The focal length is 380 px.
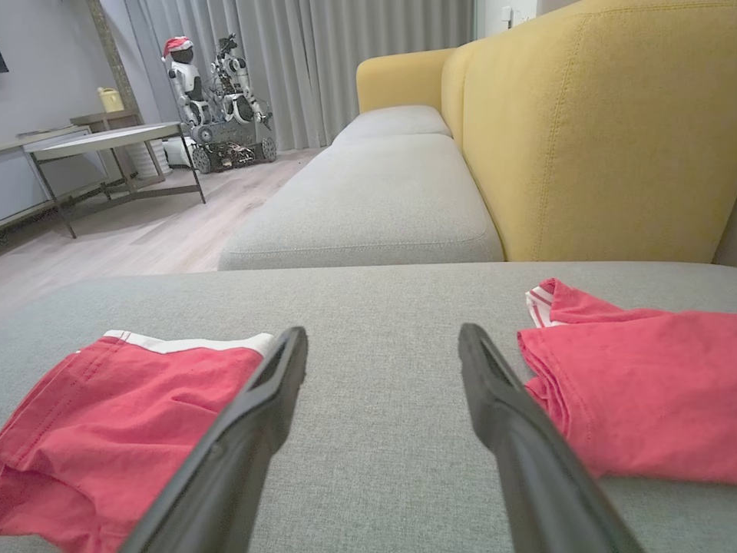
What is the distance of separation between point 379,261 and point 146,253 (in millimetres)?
1481

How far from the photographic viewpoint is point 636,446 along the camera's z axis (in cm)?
20.9

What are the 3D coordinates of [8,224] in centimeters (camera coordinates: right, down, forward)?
(-195.1, -28.2, 204.4)

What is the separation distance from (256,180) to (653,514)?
2915 mm

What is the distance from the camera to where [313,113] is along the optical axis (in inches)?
147.33

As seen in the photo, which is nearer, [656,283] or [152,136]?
[656,283]

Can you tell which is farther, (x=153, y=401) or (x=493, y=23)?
(x=493, y=23)

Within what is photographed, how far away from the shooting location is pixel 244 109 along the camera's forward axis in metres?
3.352

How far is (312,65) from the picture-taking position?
11.693ft

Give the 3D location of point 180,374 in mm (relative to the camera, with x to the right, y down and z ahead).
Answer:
(-141, 74, 280)

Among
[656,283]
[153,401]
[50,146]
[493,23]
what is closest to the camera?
[153,401]

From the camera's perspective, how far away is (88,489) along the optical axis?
0.207m

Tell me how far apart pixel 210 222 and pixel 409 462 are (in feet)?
6.713

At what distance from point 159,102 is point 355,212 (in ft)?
12.830

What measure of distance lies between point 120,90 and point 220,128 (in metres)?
0.785

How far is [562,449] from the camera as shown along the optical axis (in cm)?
6.6

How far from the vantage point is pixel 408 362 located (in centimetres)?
32.5

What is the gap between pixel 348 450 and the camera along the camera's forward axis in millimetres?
258

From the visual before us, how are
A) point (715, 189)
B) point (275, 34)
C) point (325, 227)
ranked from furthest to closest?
point (275, 34)
point (325, 227)
point (715, 189)

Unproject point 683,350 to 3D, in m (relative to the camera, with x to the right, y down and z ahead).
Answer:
(0.231, 0.054, 0.263)

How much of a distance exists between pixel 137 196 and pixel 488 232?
243.7 cm

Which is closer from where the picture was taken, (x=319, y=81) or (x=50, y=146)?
(x=50, y=146)

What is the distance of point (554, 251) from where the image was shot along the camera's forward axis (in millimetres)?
608
